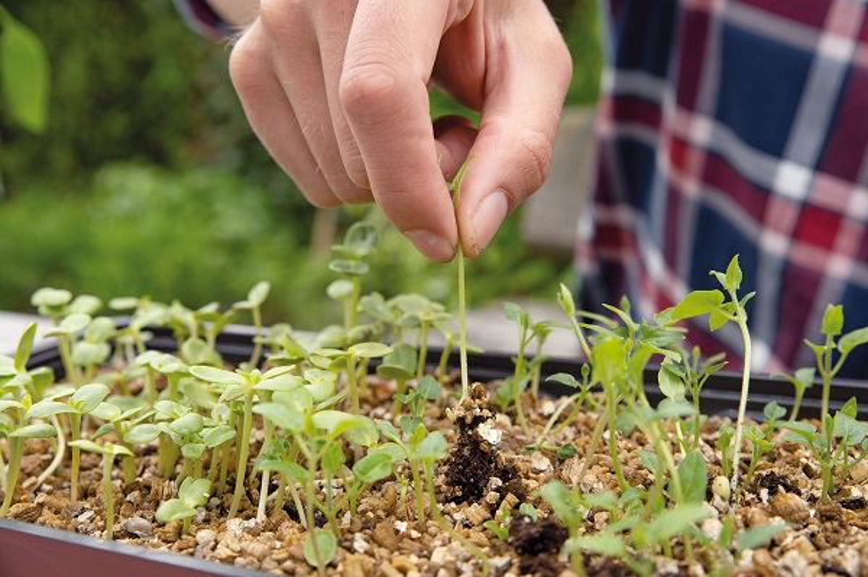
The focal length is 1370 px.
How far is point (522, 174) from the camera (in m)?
0.379
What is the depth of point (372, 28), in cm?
34.3
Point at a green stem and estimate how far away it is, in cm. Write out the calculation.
Position in the image: (742, 398)
Opposite edges: (734, 294), (734, 501)
Size in pixels = 501 − 294 = 207 px
Real size ≈ 5.4 cm
Depth = focal length × real size / size in pixels = 1370 × 5.4 / 207 = 35.7 cm
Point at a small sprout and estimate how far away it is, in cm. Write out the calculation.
Position in the image: (107, 467)
Opposite edges: (103, 446), (113, 535)
Size in pixels = √((113 − 103)² + (535 − 446)²) = 90 px
Real size ≈ 2.3 cm
Depth = focal length × real size / size in pixels = 1370 × 2.3 / 90 = 35.0 cm
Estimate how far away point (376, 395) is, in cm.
43.7
